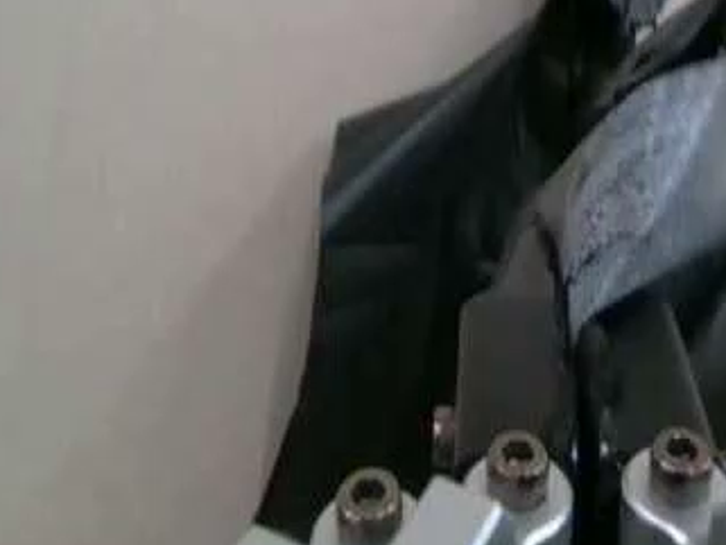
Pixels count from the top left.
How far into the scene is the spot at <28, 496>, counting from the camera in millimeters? 415 mm
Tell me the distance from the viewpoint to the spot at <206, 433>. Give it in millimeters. 430 mm
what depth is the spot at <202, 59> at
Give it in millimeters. 394 mm
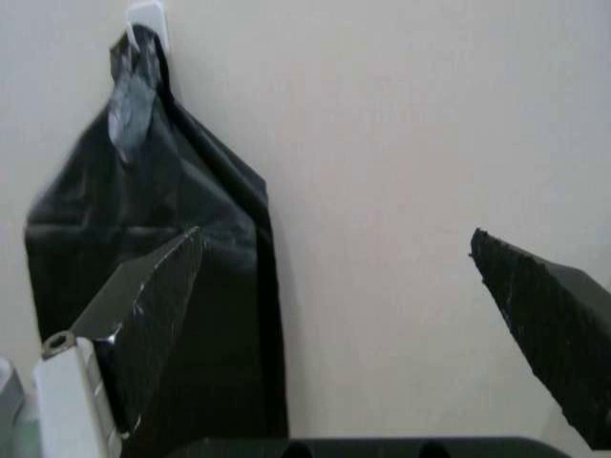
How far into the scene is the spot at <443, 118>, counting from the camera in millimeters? 350 mm
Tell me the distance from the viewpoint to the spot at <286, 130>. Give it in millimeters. 378 mm
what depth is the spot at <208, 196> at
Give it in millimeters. 356 mm
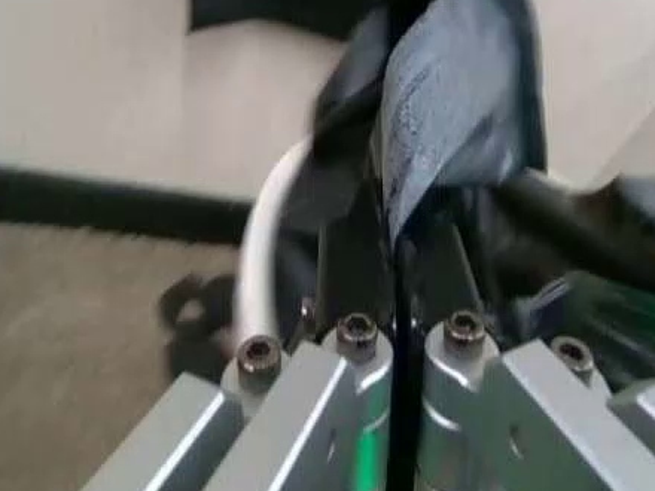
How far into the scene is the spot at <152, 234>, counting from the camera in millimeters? 521 mm
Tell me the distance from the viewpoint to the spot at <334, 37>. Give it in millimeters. 455 mm
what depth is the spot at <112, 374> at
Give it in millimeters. 426 mm
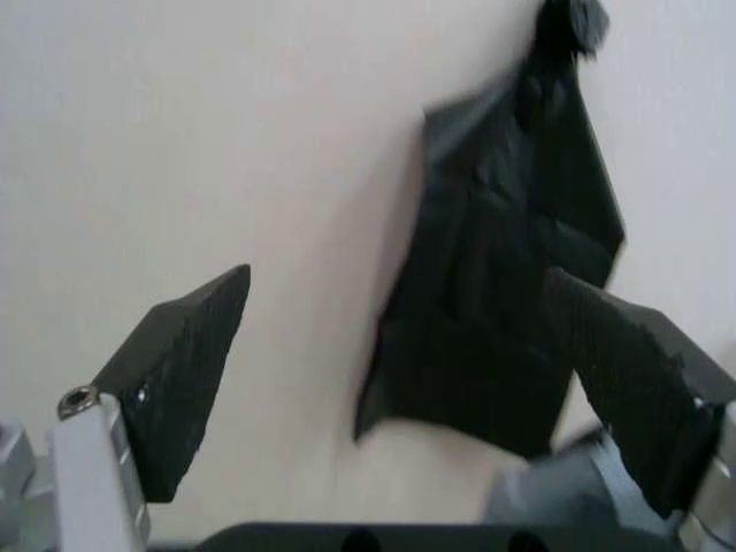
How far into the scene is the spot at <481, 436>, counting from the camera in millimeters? 490 mm
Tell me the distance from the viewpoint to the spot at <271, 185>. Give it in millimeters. 364 mm
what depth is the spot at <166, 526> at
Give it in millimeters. 414 mm
